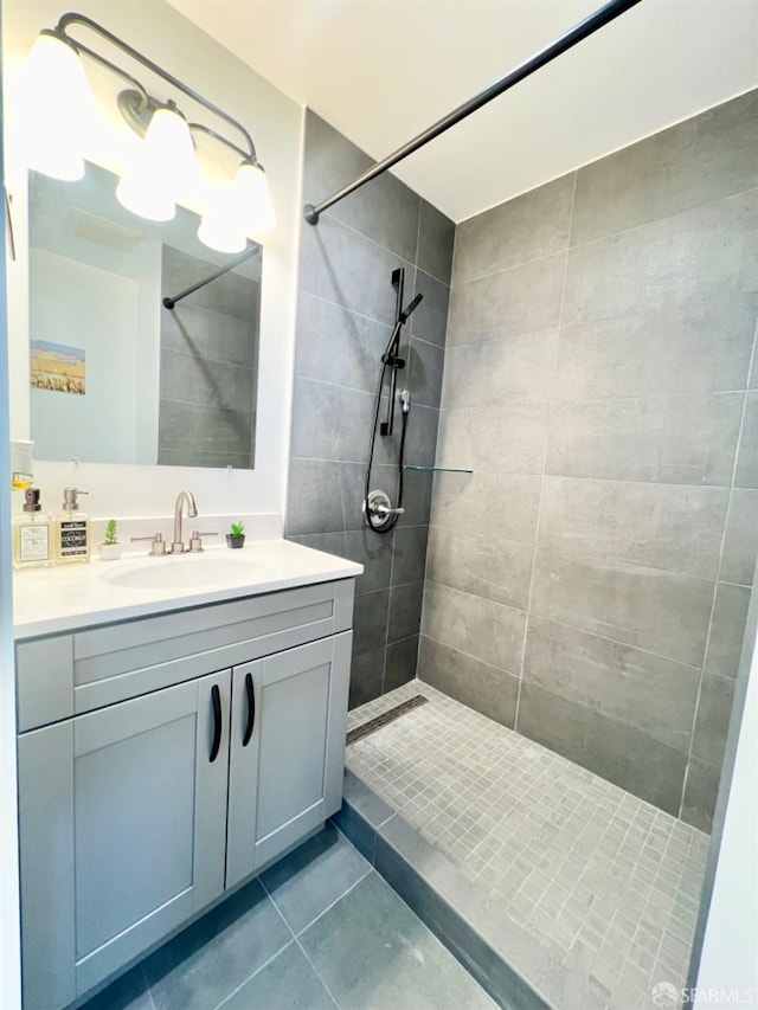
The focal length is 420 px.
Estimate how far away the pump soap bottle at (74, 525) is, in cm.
114.4
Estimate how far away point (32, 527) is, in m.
1.08
